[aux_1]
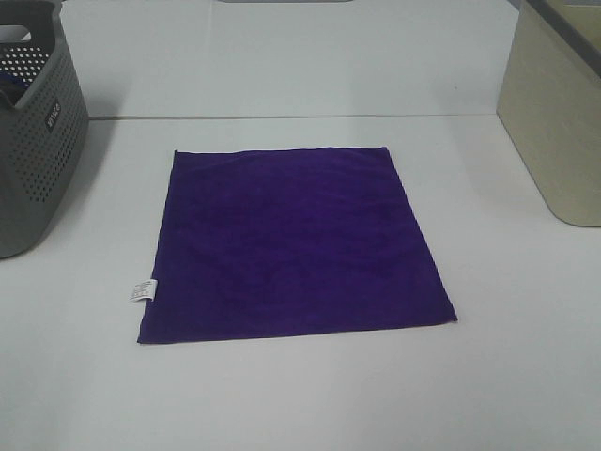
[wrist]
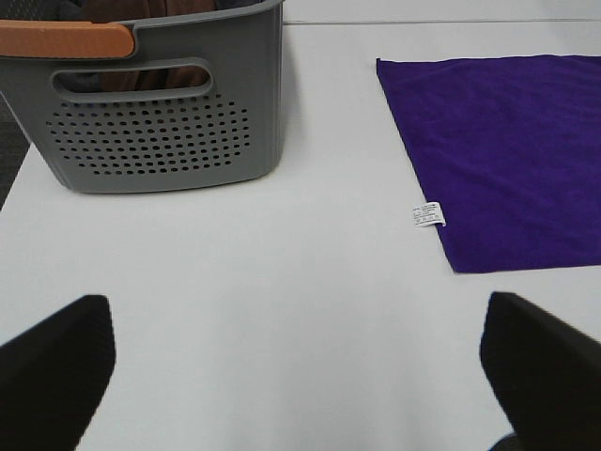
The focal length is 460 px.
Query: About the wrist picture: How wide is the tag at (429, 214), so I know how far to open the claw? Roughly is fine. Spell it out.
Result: twenty-seven millimetres
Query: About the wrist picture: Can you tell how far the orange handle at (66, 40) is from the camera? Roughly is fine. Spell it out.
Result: three hundred fourteen millimetres
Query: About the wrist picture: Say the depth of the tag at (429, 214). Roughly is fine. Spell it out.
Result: four hundred fifty-five millimetres
